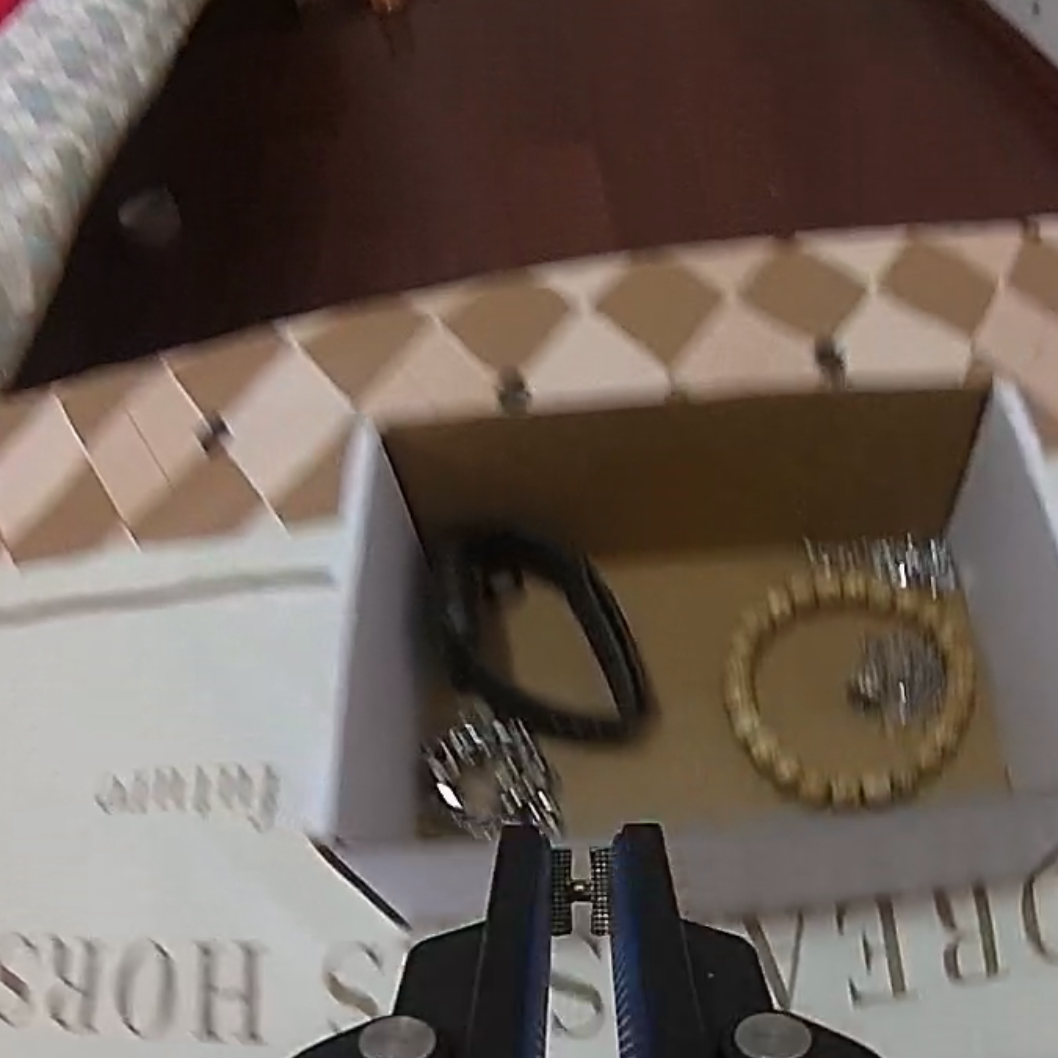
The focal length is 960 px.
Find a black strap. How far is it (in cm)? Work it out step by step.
Position in the image: (464, 565)
Opposite edges: (444, 664), (623, 613)
Span in pixels = √((623 - 444)² + (664 - 613)²) = 186 px
Real span ≈ 5.4 cm
Distance from the camera = focal length · real span / span in pixels = 960 · 5.4 / 186 = 27.9 cm
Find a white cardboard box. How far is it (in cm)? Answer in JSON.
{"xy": [839, 466], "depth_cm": 27.5}
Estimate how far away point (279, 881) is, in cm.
26.1
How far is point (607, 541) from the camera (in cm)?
30.1
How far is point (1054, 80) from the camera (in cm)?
120.7
